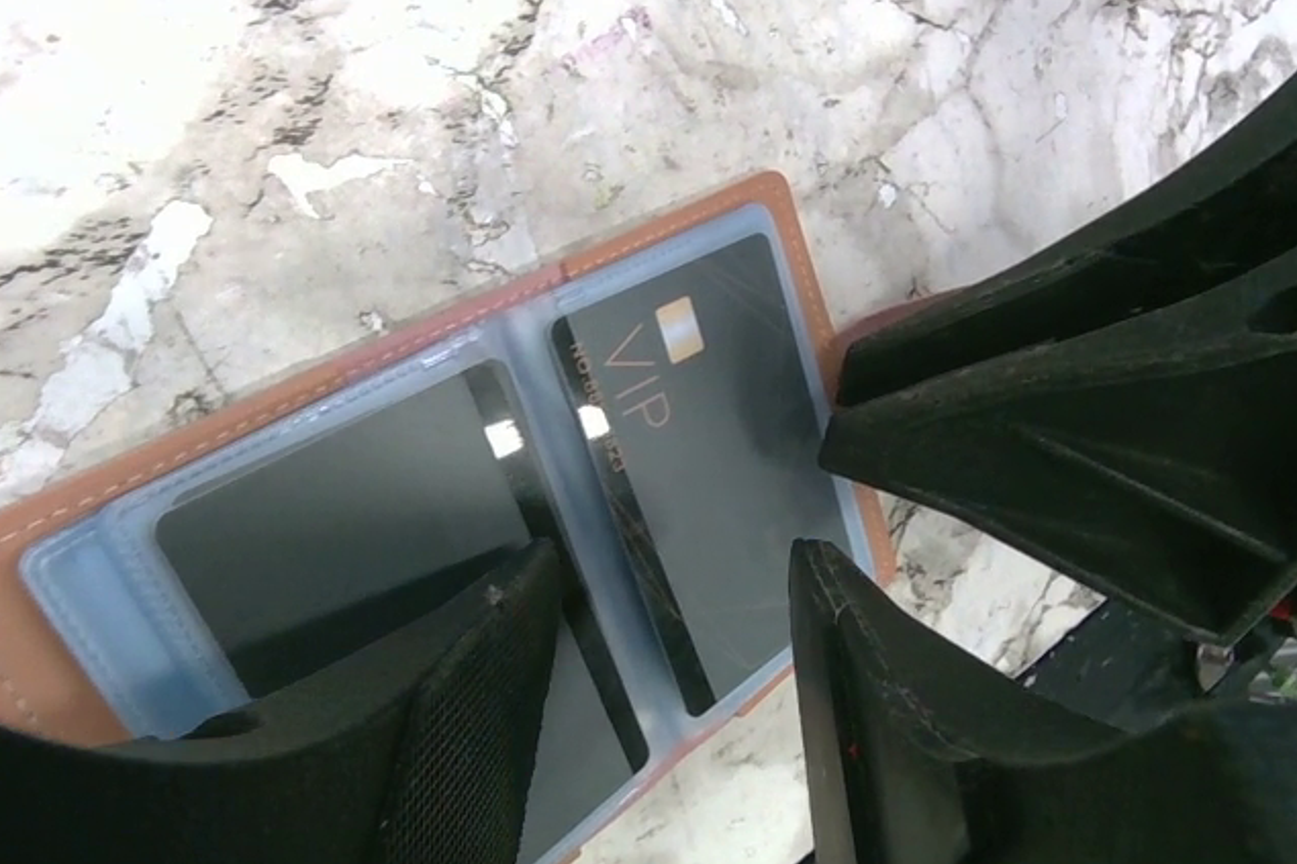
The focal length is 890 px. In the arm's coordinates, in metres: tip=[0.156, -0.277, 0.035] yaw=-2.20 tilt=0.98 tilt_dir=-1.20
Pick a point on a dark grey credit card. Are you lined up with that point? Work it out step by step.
Dark grey credit card: at (681, 364)
Where the gripper would land if lowered straight down: (615, 541)
Offset right in the image ≈ 0.014 m
Offset up in the image ≈ 0.032 m
Image right, in the arm's axes = (cos(yaw), sin(yaw)) = (cos(-2.20), sin(-2.20)) = (-0.589, -0.808)
Image up, in the arm's axes = (-sin(yaw), cos(yaw)) = (0.808, -0.589)
Move = offset right * image right + offset up * image up = 0.014 * (-0.589, -0.808) + 0.032 * (0.808, -0.589) = (0.018, -0.030) m
Goal = tip + move = (0.156, -0.277) + (0.018, -0.030) = (0.174, -0.307) m
Distance to move = sqrt(0.018^2 + (-0.030)^2) = 0.035 m
Lined up (within 0.02 m)? 0.035 >= 0.02, so no
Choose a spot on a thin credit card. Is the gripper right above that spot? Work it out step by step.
Thin credit card: at (327, 548)
Where the gripper would land if lowered straight down: (615, 541)
Offset right in the image ≈ -0.051 m
Offset up in the image ≈ 0.005 m
Image right, in the arm's axes = (cos(yaw), sin(yaw)) = (cos(-2.20), sin(-2.20)) = (-0.589, -0.808)
Image up, in the arm's axes = (-sin(yaw), cos(yaw)) = (0.808, -0.589)
Move = offset right * image right + offset up * image up = -0.051 * (-0.589, -0.808) + 0.005 * (0.808, -0.589) = (0.034, 0.038) m
Goal = tip + move = (0.156, -0.277) + (0.034, 0.038) = (0.190, -0.239) m
Distance to move = sqrt(0.034^2 + 0.038^2) = 0.051 m
Lined up (within 0.02 m)? 0.051 >= 0.02, so no
